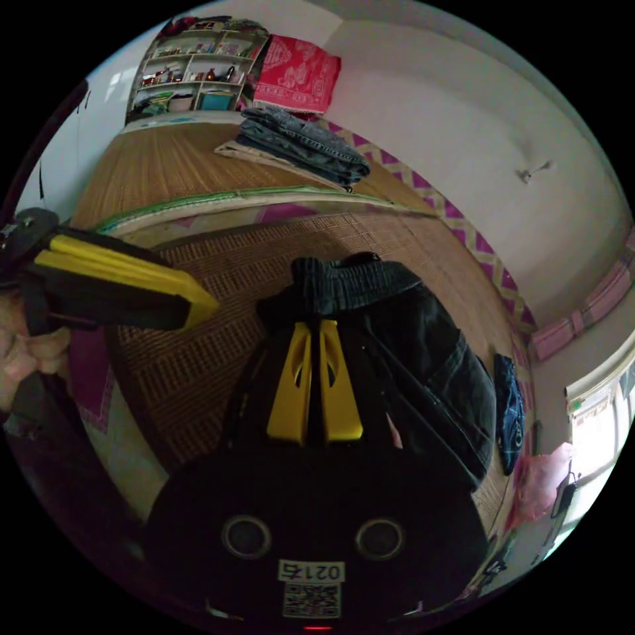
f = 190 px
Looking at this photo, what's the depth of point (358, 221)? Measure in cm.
49cm, roughly.
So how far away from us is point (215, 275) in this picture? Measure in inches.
Around 9in.
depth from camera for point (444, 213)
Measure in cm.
It's about 146cm away.
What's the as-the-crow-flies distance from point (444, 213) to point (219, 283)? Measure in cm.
I get 213cm.
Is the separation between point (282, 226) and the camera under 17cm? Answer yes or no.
No.
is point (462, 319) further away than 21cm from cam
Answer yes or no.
Yes.
